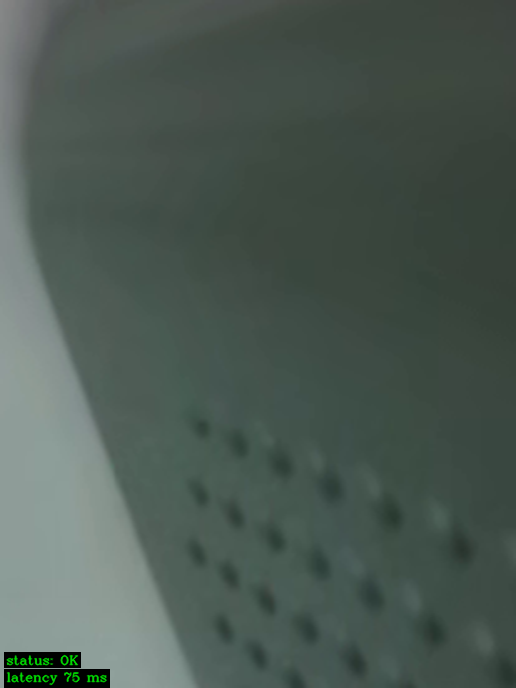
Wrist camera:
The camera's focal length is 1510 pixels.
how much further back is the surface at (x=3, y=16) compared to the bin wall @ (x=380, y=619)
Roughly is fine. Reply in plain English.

Roughly 69 mm farther from the camera.

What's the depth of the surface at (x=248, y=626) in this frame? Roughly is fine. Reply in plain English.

That's 170 mm.

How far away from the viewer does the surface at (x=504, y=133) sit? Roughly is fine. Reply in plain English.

Looks like 86 mm.

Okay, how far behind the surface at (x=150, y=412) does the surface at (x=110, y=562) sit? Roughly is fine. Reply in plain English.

Looks like 40 mm.

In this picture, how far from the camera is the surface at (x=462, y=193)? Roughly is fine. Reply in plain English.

It's 91 mm away.

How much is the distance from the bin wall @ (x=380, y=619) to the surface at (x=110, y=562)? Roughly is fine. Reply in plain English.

About 90 mm, straight-line.

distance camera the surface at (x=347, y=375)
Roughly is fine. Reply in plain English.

114 mm.

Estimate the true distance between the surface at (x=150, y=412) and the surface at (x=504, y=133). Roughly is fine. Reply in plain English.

Roughly 91 mm in a straight line.

